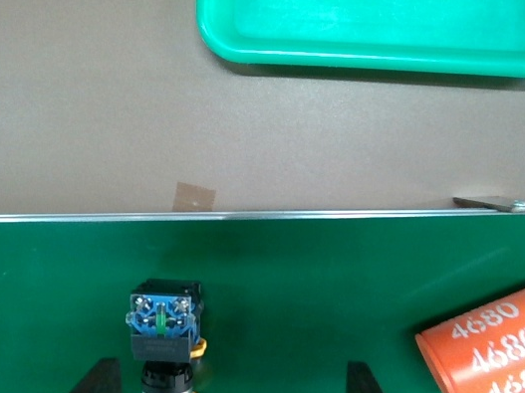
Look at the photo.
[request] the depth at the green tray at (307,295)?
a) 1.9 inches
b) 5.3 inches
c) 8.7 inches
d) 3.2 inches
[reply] c
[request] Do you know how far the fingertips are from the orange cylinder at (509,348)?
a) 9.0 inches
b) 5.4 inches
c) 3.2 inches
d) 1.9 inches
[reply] b
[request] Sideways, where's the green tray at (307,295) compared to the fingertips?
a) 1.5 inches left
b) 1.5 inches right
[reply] b
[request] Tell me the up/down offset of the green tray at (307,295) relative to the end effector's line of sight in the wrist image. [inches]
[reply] 0.6 inches up
